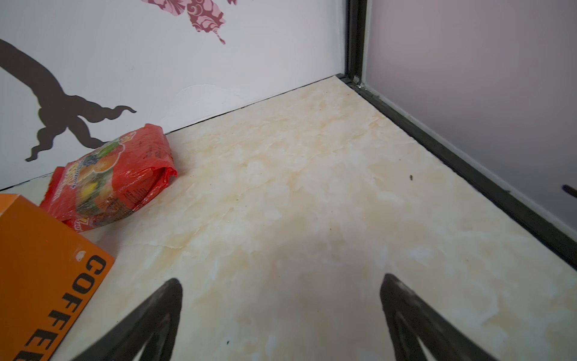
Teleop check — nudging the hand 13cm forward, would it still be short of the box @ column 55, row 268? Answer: Nope
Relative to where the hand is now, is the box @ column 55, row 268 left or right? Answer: Left
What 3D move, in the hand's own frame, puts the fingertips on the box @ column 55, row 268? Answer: Left: 20.3cm, down: 6.9cm, forward: 6.7cm
